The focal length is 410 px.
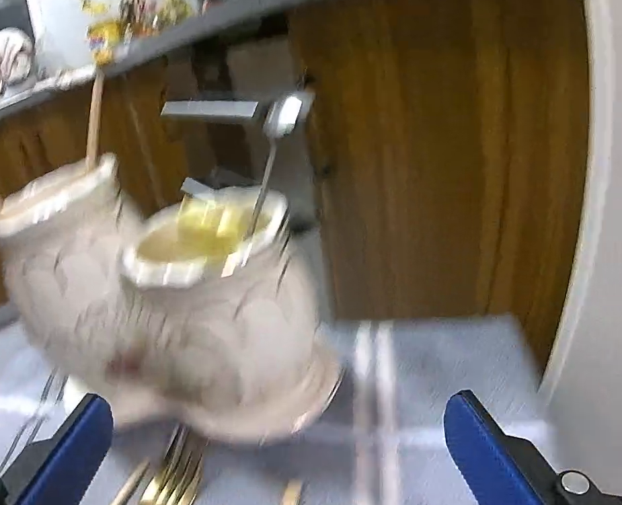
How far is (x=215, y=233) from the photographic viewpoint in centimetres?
21.2

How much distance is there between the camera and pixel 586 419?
227 millimetres

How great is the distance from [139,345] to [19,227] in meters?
0.08

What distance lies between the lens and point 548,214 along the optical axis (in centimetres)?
32.5

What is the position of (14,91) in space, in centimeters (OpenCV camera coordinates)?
(-125.8, -73.6, 136.2)

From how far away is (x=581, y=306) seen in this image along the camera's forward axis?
0.709 feet

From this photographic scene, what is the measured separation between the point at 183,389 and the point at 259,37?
0.58m

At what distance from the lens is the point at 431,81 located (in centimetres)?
37.5

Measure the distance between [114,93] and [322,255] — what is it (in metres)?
1.11

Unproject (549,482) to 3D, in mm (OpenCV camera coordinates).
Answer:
(50, 45, 65)

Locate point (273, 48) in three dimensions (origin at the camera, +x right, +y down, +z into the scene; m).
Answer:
(-0.050, -0.303, 0.561)

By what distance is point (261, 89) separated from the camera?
0.63 meters

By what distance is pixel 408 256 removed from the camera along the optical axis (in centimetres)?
51.5

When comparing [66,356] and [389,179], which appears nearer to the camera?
[66,356]

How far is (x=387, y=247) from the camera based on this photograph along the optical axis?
1.784ft

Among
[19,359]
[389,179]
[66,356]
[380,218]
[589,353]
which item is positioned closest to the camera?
[66,356]

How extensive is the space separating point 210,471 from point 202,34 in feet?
2.41

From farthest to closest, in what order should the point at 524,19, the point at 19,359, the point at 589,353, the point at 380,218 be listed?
the point at 380,218 → the point at 19,359 → the point at 524,19 → the point at 589,353

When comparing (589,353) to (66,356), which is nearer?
(66,356)

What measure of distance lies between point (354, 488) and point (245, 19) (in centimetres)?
61.7

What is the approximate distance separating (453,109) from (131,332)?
0.34 m

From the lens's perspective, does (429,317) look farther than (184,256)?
Yes

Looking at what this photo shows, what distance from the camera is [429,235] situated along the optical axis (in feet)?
1.54
